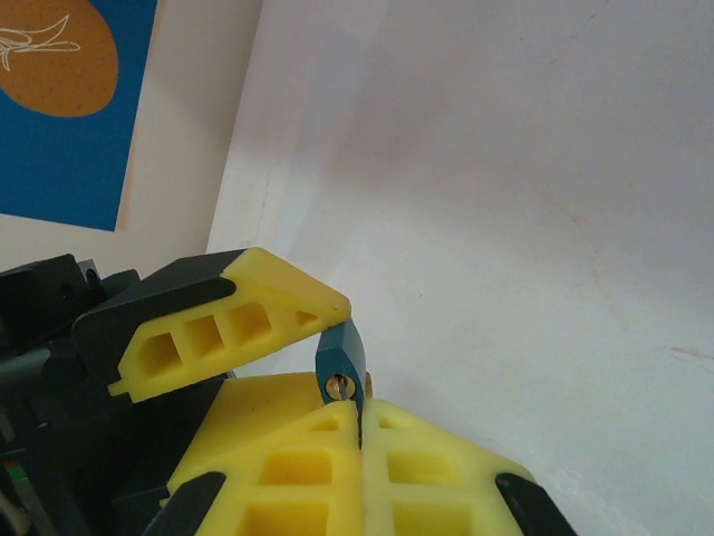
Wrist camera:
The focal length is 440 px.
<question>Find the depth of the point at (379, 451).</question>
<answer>2.7 in.</answer>
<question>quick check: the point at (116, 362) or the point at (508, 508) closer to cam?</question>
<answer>Going with the point at (508, 508).</answer>
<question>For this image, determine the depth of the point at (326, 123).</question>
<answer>Its depth is about 15.6 in.</answer>
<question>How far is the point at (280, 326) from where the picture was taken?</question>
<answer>I'd say 4.7 in.</answer>
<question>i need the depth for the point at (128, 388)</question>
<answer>It's roughly 4.3 in from the lens.</answer>
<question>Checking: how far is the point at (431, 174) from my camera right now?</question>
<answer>It's 10.5 in away.</answer>
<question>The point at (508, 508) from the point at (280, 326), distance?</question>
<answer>Best guess: 3.0 in.</answer>
